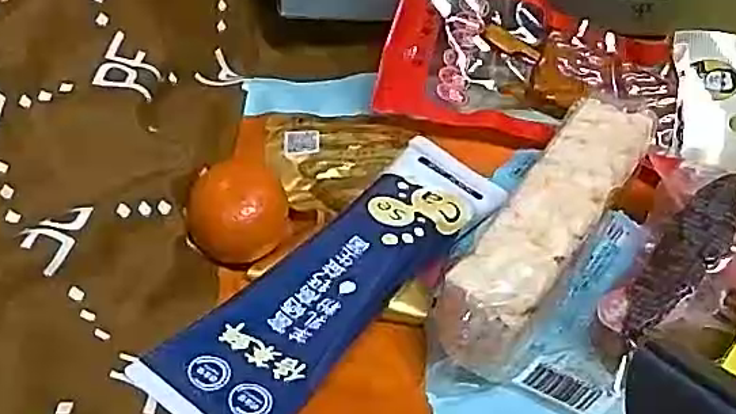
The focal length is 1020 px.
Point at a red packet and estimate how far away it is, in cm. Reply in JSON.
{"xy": [492, 65], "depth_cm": 41.7}
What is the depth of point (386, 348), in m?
0.33
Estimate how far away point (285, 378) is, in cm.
28.4
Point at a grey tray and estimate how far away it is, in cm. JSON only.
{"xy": [614, 7], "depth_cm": 44.1}
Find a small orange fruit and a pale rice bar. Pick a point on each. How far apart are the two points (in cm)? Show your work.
Small orange fruit: at (236, 215), depth ≈ 34.5 cm
Pale rice bar: at (539, 235), depth ≈ 31.7 cm
Gap in the image plane ≈ 9.8 cm
Depth gap = 34.5 − 31.7 = 2.8 cm
Total distance = √(gap in the image plane² + depth gap²) = √(9.8² + 2.8²) = 10.2 cm
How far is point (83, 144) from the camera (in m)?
0.35
